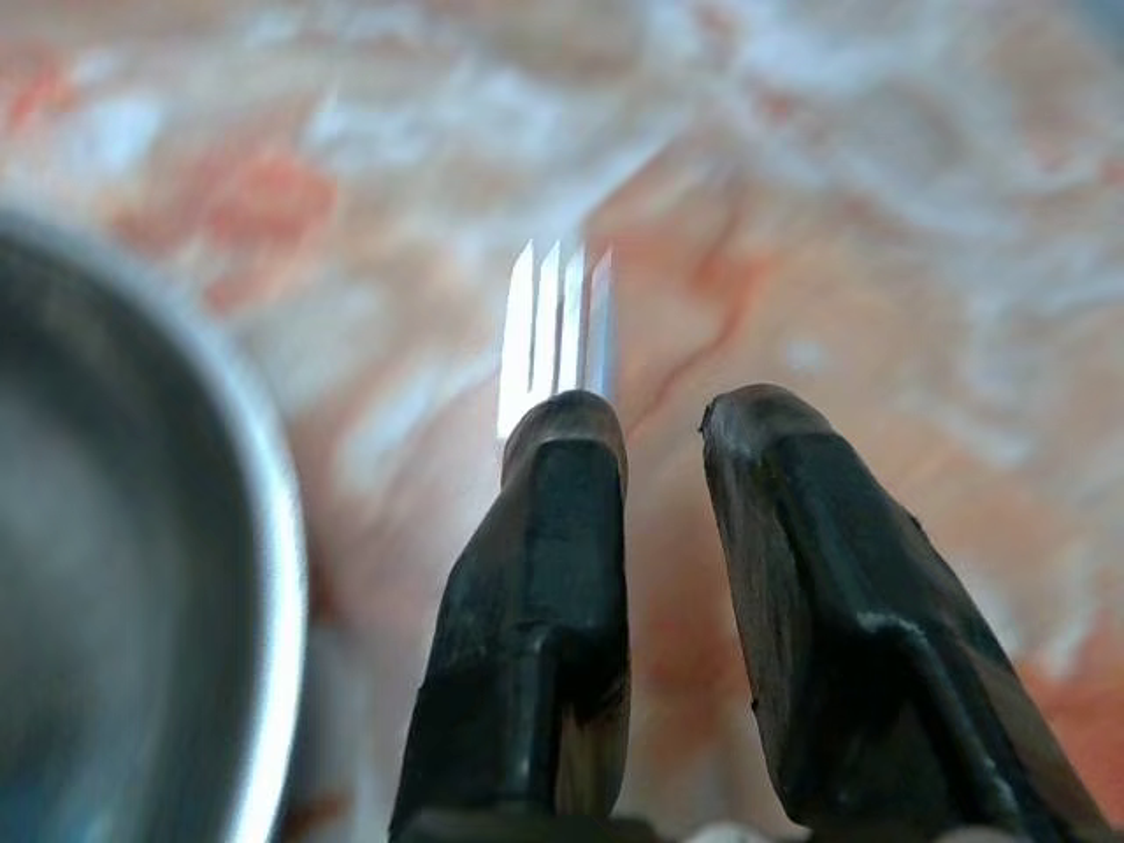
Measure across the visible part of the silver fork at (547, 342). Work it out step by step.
True size ≈ 2.5 cm
Endpoints: (503, 340), (611, 345)
Apparent size = sqrt((611 - 503)^2 + (345 - 340)^2) = 108 px
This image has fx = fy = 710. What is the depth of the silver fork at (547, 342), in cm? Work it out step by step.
Depth = focal length * true size / apparent size = 710 * 2.5 / 108 = 16.4 cm
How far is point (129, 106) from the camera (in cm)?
19.3
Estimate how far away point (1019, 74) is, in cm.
28.8
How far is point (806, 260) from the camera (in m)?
0.19
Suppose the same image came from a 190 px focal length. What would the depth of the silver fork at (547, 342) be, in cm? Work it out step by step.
Depth = focal length * true size / apparent size = 190 * 2.5 / 108 = 4.4 cm
